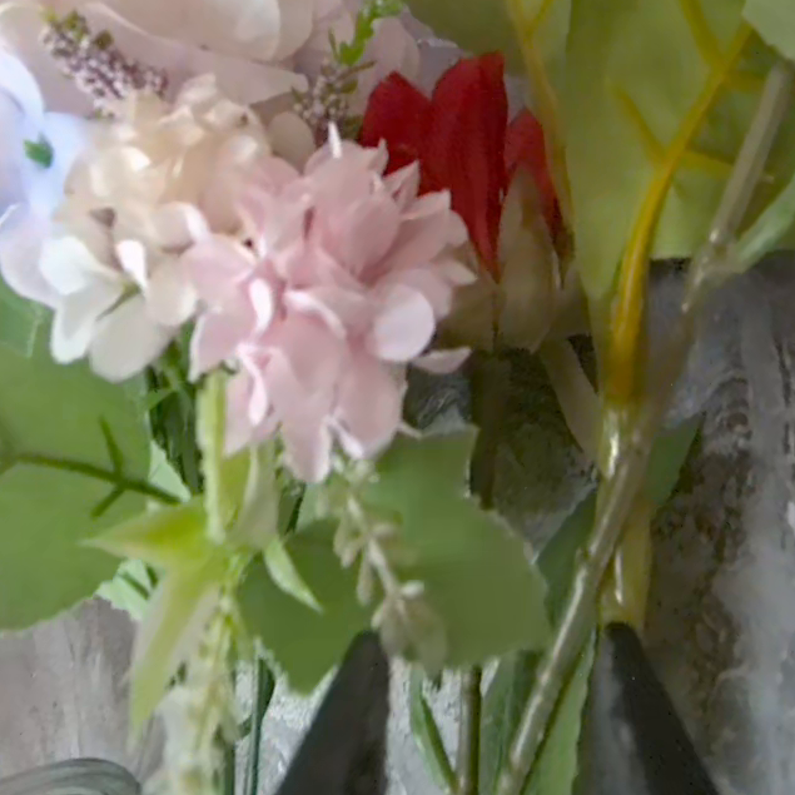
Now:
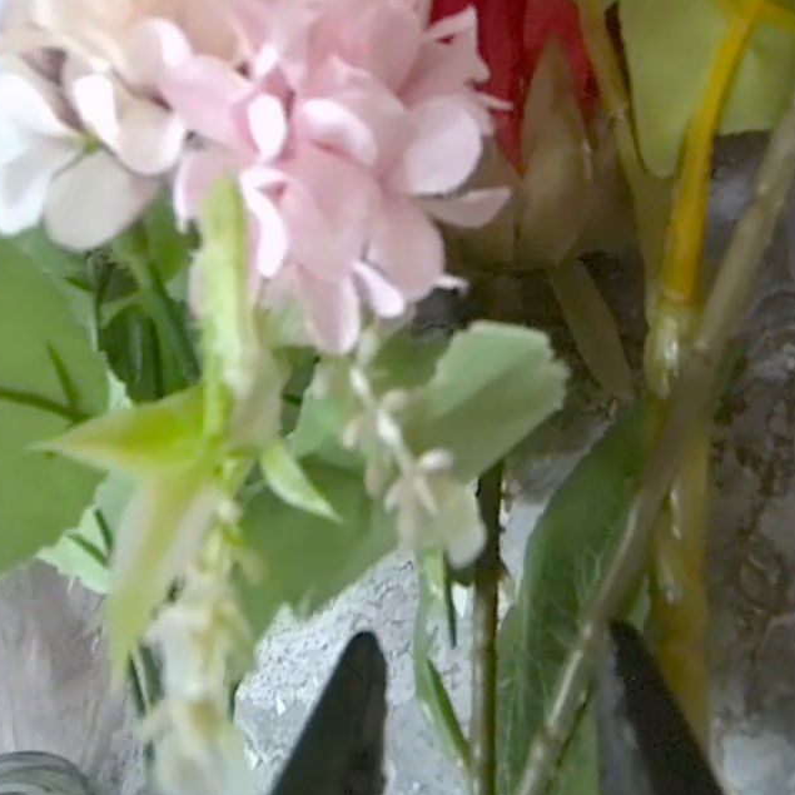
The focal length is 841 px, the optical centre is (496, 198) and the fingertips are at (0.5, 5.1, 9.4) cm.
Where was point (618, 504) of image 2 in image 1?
[572, 575]
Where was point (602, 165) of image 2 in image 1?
[567, 272]
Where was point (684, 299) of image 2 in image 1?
[624, 396]
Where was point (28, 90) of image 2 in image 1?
[82, 248]
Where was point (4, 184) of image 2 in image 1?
[66, 302]
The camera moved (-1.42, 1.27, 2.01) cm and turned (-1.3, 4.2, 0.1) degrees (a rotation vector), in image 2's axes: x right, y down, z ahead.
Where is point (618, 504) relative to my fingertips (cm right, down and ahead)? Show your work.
Match in image 1: (572, 575)
Lens distortion: small
Without the rotation = (572, 575) rotated by (1.3, -4.2, -0.1) degrees = (510, 551)
Disparity in x = 510 - 618 = -108 px
Pixels from centre = 510 - 496 = 14 px
Depth = (focal length · move right - pixels from centre · move ahead) / disparity = (841 · (-1.42) - 14 · 2.01) / (-108) = (-1194.22 - 28.14) / (-108) = -1222.36 / (-108) = 11.3 cm
Right of the camera ≈ 1.6 cm
Down from the camera ≈ 3.8 cm
Offset = (right, down, depth) - fingertips = (1.6, 3.8, 11.3) - (0.5, 5.1, 9.4) = (1.1, -1.3, 1.9) cm
If I closed now, would that point be between the fingertips? no
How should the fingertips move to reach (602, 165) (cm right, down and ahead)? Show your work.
Match in image 1: (567, 272)
Lens distortion: small
Without the rotation = (567, 272) rotated by (1.3, -4.2, -0.1) degrees = (505, 253)
Disparity in x = 505 - 602 = -97 px
Pixels from centre = 505 - 496 = 9 px
Depth = (focal length · move right - pixels from centre · move ahead) / disparity = (841 · (-1.42) - 9 · 2.01) / (-97) = (-1194.22 - 18.09) / (-97) = -1212.31 / (-97) = 12.5 cm
Right of the camera = (x - centre x) · depth / focal length = (602 - 496) · 12.5 / 841 = 1.6 cm
Down from the camera = (y - centre y) · depth / focal length = (165 - 198) · 12.5 / 841 = -0.5 cm
Offset = (right, down, depth) - fingertips = (1.6, -0.5, 12.5) - (0.5, 5.1, 9.4) = (1.1, -5.6, 3.1) cm
If I closed now, would that point be between the fingertips? no
